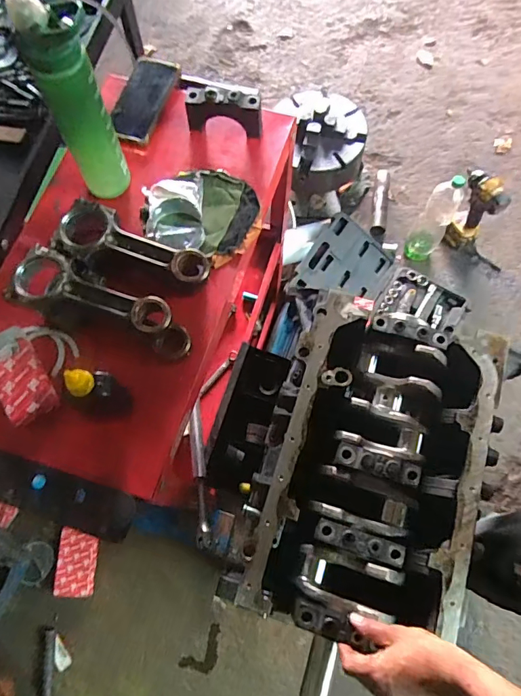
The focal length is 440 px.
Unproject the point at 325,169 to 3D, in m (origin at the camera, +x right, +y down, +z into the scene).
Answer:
(0.197, -0.539, 1.396)

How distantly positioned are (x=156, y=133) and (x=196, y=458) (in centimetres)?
57.5

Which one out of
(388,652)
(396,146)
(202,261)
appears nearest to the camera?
(388,652)

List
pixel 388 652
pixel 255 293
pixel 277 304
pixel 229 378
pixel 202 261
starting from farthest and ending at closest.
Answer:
pixel 277 304, pixel 255 293, pixel 229 378, pixel 202 261, pixel 388 652

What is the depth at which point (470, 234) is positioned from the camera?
4.933 ft

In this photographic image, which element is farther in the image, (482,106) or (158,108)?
(482,106)

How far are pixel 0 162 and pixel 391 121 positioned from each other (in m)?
1.484

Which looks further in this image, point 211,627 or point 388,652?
point 211,627

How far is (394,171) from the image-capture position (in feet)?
5.482

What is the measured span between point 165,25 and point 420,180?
1.345 metres

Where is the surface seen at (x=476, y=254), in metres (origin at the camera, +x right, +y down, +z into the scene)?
(0.716, -0.305, 1.519)

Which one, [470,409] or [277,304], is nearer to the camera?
[470,409]

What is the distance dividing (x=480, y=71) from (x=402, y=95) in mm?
363

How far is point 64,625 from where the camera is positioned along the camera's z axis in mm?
1100

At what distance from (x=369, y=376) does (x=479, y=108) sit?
1.637m

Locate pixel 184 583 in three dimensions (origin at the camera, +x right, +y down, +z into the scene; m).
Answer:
(-0.202, 0.623, 1.139)

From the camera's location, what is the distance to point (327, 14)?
2.037 meters

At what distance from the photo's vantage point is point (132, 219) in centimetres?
69.4

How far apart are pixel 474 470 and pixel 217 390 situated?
50.3 cm

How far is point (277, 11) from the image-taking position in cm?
207.7

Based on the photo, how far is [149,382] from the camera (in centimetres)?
59.1

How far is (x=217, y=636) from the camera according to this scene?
110.7 cm

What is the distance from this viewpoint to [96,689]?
105.8 centimetres
